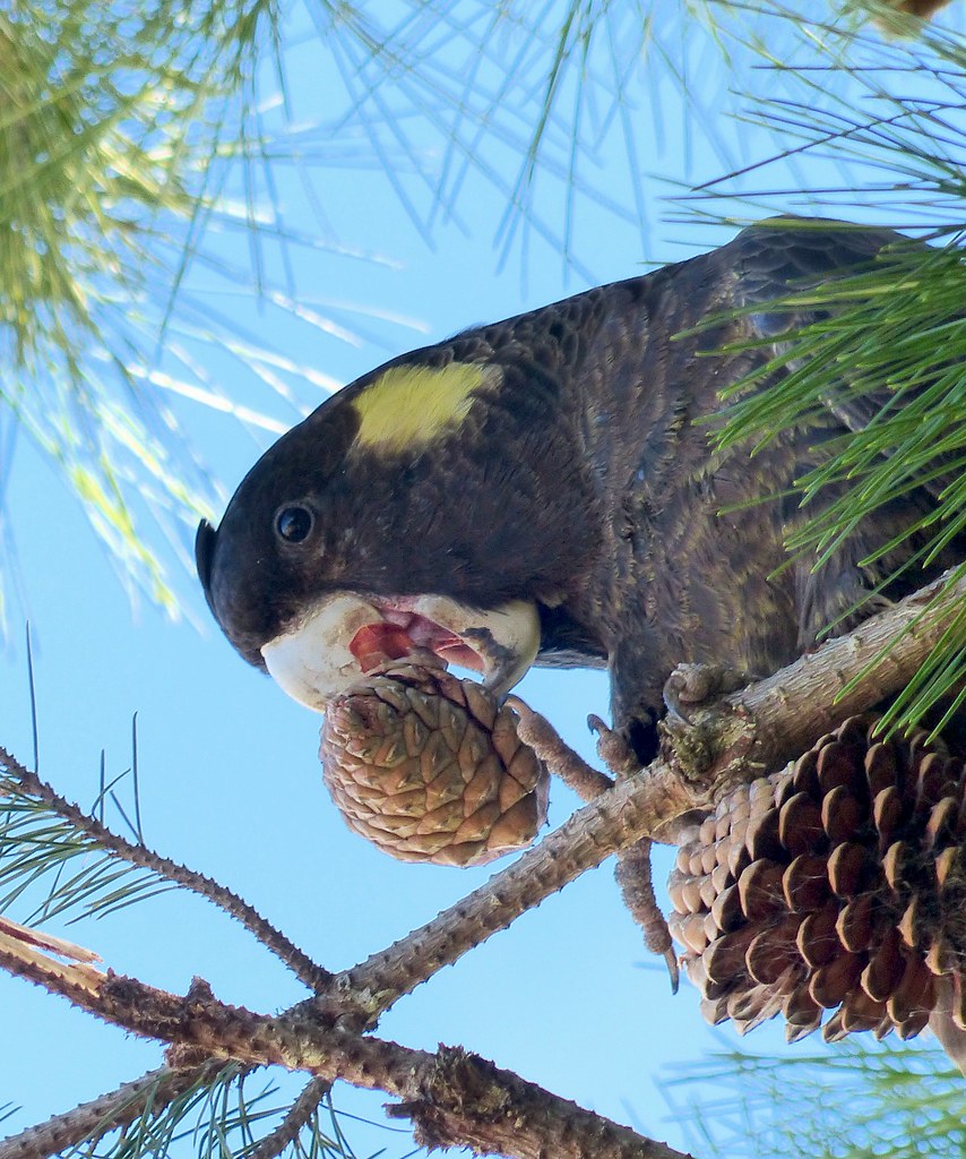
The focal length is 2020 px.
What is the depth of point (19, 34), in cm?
63.6
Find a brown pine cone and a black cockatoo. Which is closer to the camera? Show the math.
Brown pine cone: at (431, 769), depth ≈ 59.1 cm
Black cockatoo: at (557, 497), depth ≈ 71.1 cm
Compare the depths: 59.1 < 71.1
Answer: brown pine cone
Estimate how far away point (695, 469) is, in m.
0.655
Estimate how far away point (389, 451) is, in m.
0.736
